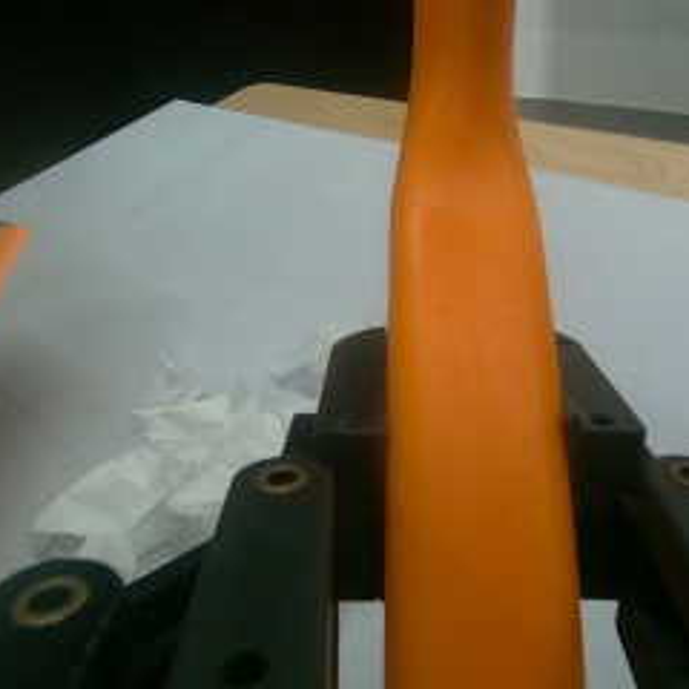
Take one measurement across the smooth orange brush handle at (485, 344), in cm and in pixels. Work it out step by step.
Physical size ≈ 2.2 cm
Edges: (391, 344), (552, 344)
Size in pixels = 552 − 391 = 161 px
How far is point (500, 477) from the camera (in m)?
0.075
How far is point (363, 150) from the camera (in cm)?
45.6
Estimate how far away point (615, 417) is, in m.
0.079
